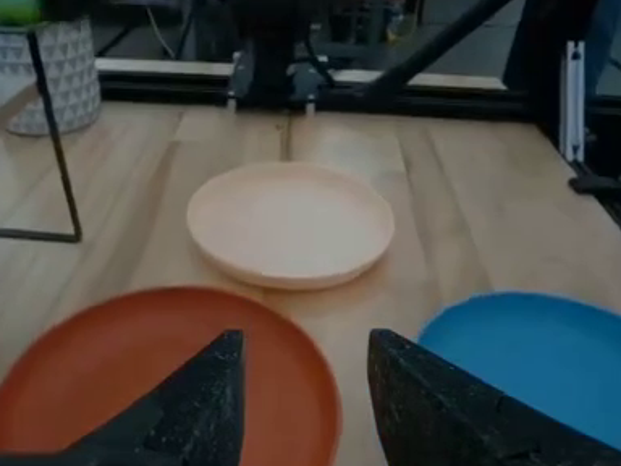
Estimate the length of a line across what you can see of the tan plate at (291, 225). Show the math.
True size: about 18.7 cm
Edge pixels: (190, 225), (393, 225)
Size in the image = 393 - 190 = 203 px
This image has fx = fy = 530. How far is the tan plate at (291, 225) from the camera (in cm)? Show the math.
Distance from the camera = focal length * true size / size in the image = 530 * 18.7 / 203 = 48.8 cm
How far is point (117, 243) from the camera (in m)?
0.46
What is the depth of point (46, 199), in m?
0.52
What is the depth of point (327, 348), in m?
0.37
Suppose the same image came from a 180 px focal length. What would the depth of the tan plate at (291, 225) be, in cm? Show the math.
Distance from the camera = focal length * true size / size in the image = 180 * 18.7 / 203 = 16.6 cm
